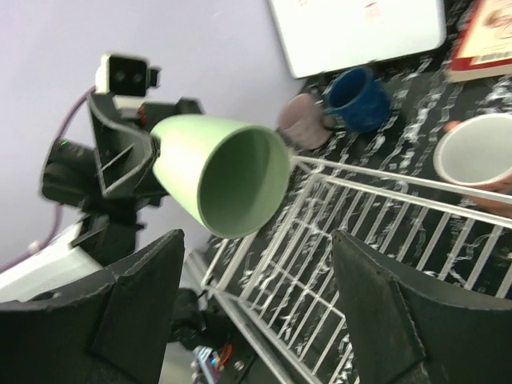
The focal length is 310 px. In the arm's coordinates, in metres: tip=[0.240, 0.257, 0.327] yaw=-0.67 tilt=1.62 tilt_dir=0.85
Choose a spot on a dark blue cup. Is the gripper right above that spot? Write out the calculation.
Dark blue cup: at (358, 99)
Where the gripper would land: (484, 368)
Offset right in the picture ~ 0.018 m, ignoring height (the point only appears left of the landing spot because of the viewpoint)
Offset up in the picture ~ 0.378 m
Picture right, in the arm's axes = (cos(yaw), sin(yaw)) = (cos(-0.67), sin(-0.67)) = (0.784, -0.621)
Picture up, in the arm's axes = (-sin(yaw), cos(yaw)) = (0.621, 0.784)
Move = offset right * picture right + offset up * picture up = 0.018 * (0.784, -0.621) + 0.378 * (0.621, 0.784) = (0.249, 0.285) m
New position = tip + move = (0.240, 0.257) + (0.249, 0.285) = (0.489, 0.542) m
Distance to move = sqrt(0.249**2 + 0.285**2) = 0.378 m
Lined up (within 0.02 m)? 0.378 >= 0.02, so no
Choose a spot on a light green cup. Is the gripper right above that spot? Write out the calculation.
Light green cup: at (222, 167)
Where the gripper would land: (484, 368)
Offset right in the picture ~ -0.048 m
Offset up in the picture ~ 0.097 m
Picture right, in the arm's axes = (cos(yaw), sin(yaw)) = (cos(-0.67), sin(-0.67)) = (0.784, -0.621)
Picture up, in the arm's axes = (-sin(yaw), cos(yaw)) = (0.621, 0.784)
Move = offset right * picture right + offset up * picture up = -0.048 * (0.784, -0.621) + 0.097 * (0.621, 0.784) = (0.023, 0.106) m
New position = tip + move = (0.240, 0.257) + (0.023, 0.106) = (0.263, 0.363) m
Distance to move = sqrt(0.023**2 + 0.106**2) = 0.108 m
Lined up (within 0.02 m)? 0.108 >= 0.02, so no
